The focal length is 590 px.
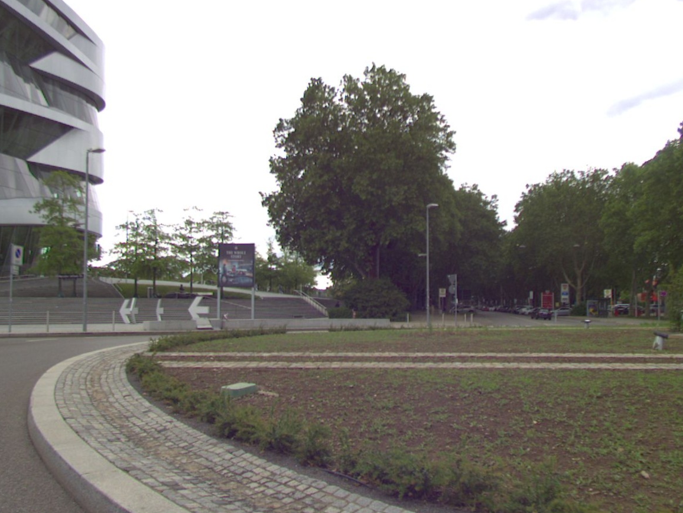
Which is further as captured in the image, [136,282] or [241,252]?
[136,282]

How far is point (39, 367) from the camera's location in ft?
37.5

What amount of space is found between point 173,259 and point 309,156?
20.6 metres

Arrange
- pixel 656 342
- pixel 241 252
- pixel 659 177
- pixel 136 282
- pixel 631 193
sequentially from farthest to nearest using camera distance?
1. pixel 631 193
2. pixel 136 282
3. pixel 659 177
4. pixel 241 252
5. pixel 656 342

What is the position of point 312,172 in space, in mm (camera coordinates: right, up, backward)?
(-2479, 6891, -50190)

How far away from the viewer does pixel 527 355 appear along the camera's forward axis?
1084 cm

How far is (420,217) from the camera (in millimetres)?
50499

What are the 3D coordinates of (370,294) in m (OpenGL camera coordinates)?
(2.50, -3.27, -51.67)

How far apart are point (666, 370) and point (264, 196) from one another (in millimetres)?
49880

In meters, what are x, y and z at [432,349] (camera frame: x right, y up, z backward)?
(1.88, -1.87, -12.26)

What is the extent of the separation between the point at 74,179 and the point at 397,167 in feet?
112

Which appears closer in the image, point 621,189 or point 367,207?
point 367,207

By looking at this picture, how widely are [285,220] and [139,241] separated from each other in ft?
58.6

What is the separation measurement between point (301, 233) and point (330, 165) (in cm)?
1018

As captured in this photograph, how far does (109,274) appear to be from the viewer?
70455 mm

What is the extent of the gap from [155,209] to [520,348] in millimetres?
58210

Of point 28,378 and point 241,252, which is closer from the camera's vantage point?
point 28,378

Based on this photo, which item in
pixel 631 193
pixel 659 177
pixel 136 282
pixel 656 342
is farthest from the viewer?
pixel 631 193

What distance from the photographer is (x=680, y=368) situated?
8.68 metres

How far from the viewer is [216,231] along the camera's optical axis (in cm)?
7158

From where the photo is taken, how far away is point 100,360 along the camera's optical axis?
458 inches

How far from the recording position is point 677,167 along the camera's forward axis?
55122 mm

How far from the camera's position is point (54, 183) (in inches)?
2384
